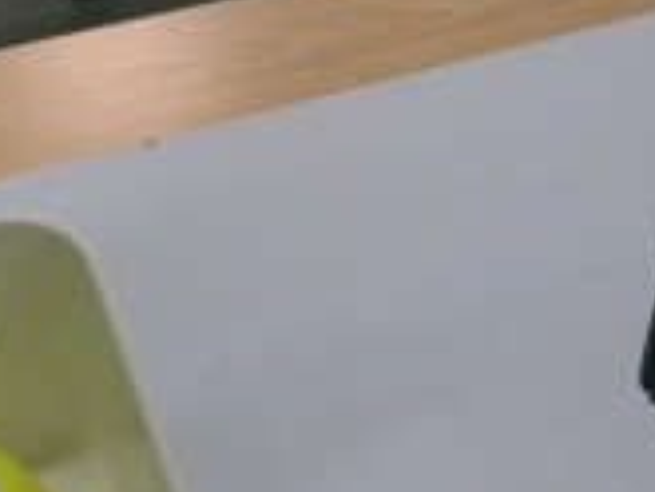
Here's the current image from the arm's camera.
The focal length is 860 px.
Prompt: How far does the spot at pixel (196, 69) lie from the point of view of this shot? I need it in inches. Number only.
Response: 15.8

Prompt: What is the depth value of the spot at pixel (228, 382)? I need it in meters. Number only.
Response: 0.274

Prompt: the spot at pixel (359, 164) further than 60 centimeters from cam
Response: no

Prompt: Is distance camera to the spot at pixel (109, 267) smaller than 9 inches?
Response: no

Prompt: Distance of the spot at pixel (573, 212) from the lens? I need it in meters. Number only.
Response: 0.338

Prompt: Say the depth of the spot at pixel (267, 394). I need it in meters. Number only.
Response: 0.273

